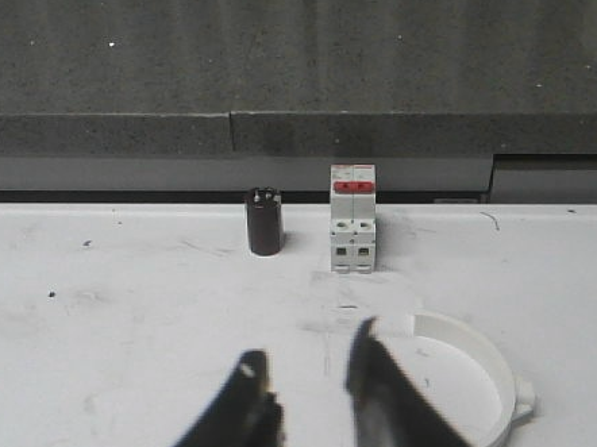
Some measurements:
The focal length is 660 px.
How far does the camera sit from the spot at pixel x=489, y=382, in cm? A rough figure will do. 44 centimeters
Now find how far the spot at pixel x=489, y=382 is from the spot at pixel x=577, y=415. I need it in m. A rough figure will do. 0.05 meters
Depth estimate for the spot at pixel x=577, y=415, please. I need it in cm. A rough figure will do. 42 centimeters
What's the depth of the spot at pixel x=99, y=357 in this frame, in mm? 473 millimeters
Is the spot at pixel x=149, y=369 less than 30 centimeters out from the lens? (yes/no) no
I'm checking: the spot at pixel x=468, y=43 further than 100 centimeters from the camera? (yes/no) no
